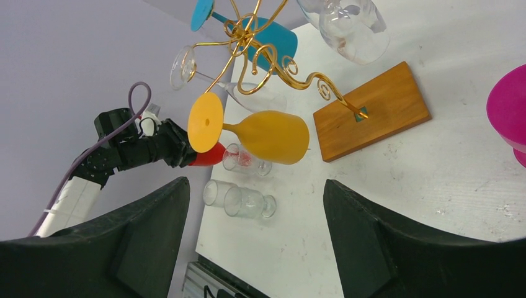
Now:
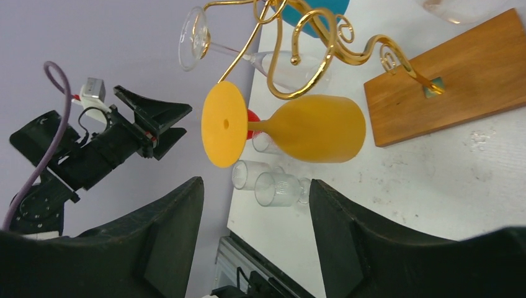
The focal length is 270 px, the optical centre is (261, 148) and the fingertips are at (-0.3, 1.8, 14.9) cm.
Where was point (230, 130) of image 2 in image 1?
[210, 126]
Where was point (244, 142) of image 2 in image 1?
[218, 135]
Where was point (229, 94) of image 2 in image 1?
[211, 101]
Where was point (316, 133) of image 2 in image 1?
[271, 135]
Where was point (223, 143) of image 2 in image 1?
[204, 135]
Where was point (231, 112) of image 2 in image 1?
[211, 113]
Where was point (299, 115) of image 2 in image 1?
[260, 121]
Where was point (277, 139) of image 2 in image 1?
[244, 139]
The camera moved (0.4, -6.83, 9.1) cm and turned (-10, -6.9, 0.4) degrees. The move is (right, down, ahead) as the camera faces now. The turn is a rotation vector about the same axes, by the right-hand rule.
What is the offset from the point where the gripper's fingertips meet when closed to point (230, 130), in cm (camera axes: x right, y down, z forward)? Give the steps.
In image 1: (210, 126)
Lens distortion: small
Corrected for the turn = (210, 126) rotated by (10, 6.9, -0.4) degrees = (242, 78)
Shift in y = 78 - 130 = -52 px
Pixels from centre = 78 - 148 = -70 px
Depth = (focal length * move down - pixels from centre * move ahead) / shift = (270 * (-6.83) - (-70) * 9.1) / (-52) = (-1844.1 - (-637)) / (-52) = -1207.1 / (-52) = 23.2 cm
Right of the camera = (x - centre x) * depth / focal length = (230 - 261) * 23.2 / 270 = -2.7 cm
Down from the camera = (y - centre y) * depth / focal length = (130 - 148) * 23.2 / 270 = -1.5 cm
Offset = (right, down, depth) - fingertips = (-2.7, -1.5, 23.2) - (-0.3, 1.8, 14.9) = (-2.4, -3.3, 8.3) cm
Between the fingers? no
